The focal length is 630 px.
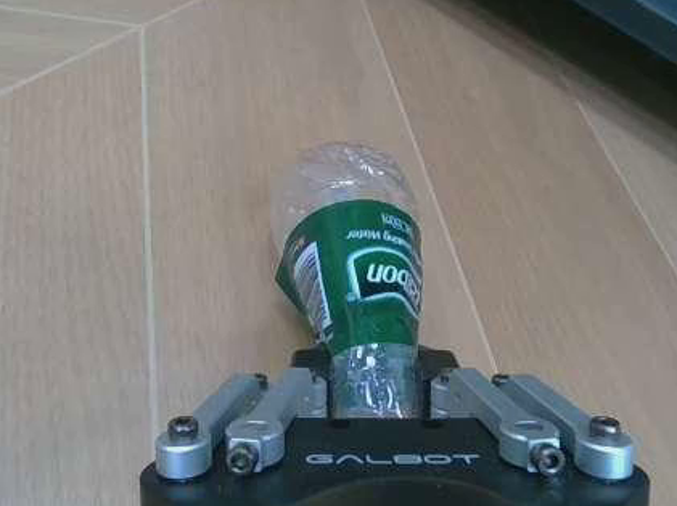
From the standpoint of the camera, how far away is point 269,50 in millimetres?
336

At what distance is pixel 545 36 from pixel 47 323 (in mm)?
378

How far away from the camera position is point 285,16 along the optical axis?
357 millimetres

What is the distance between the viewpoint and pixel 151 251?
0.244 meters

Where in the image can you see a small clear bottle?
[348,248]

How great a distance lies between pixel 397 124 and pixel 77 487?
228mm

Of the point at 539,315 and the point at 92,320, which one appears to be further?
the point at 539,315

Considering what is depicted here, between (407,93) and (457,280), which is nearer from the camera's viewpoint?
(457,280)

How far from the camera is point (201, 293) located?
0.241 meters

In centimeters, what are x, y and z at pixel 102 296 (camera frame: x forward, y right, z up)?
(22.7, -8.6, -1.5)

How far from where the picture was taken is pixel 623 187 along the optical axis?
1.212 ft

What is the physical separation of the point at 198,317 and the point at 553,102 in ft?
0.907

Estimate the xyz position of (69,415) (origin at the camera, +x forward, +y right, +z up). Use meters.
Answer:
(0.202, -0.086, -0.052)

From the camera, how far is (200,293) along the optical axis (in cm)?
24.1

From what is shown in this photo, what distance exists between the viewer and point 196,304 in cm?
23.8

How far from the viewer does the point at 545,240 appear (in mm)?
324

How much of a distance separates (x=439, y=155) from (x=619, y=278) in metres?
0.113

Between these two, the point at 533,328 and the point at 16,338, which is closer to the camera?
the point at 16,338
